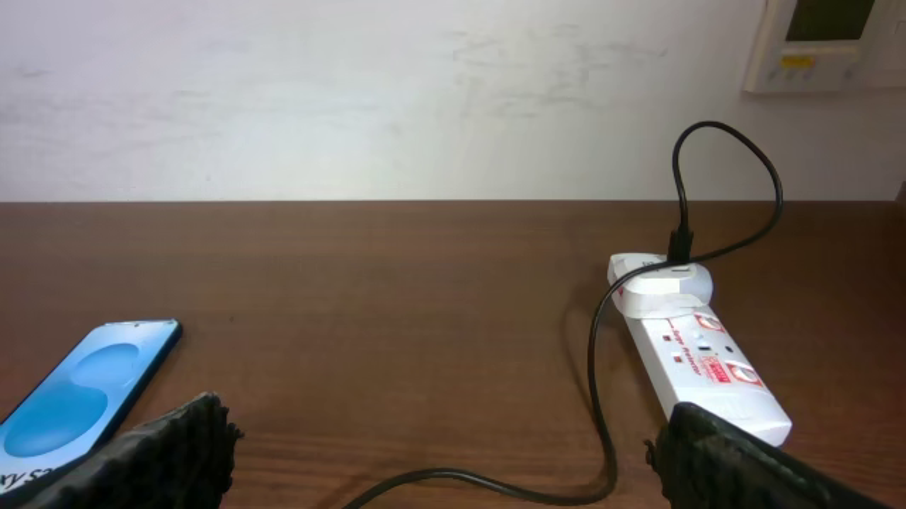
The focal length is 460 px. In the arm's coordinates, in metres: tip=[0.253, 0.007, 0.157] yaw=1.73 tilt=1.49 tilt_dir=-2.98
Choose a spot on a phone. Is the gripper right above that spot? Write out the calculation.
Phone: at (67, 417)
Where the gripper would land: below the picture
Gap right in the picture ≈ -0.259 m
Gap up in the picture ≈ 0.142 m
Picture right, in the arm's axes = (cos(yaw), sin(yaw)) = (cos(1.73), sin(1.73)) = (-0.159, 0.987)
Picture up, in the arm's axes = (-sin(yaw), cos(yaw)) = (-0.987, -0.159)
Move = gap right × picture right + gap up × picture up = -0.259 × (-0.159, 0.987) + 0.142 × (-0.987, -0.159) = (-0.099, -0.278) m
Target = tip + move = (0.253, 0.007) + (-0.099, -0.278) = (0.154, -0.271) m
Distance to move = √((-0.099)² + (-0.278)²) = 0.295 m
Lined up (within 0.02 m)? 0.295 ≥ 0.02, so no
